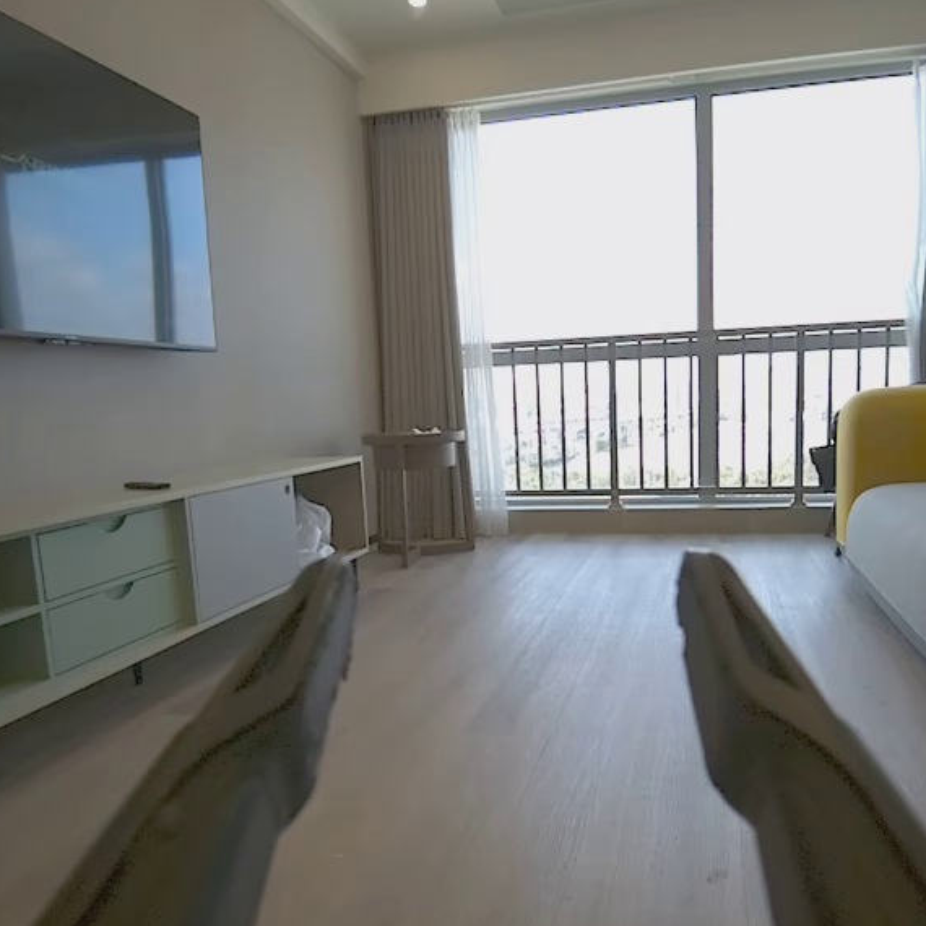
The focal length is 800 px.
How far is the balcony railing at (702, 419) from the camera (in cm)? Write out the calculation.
Real span: about 73.0 cm
Endpoints: (698, 333), (707, 497)
Span in pixels = sqrt((707 - 698)^2 + (497 - 333)^2) = 164 px
Depth = focal length * real span / span in pixels = 800 * 73.0 / 164 = 356.1 cm
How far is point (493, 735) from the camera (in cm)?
162.6
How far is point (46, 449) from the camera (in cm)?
192.0
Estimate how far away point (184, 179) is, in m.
2.316
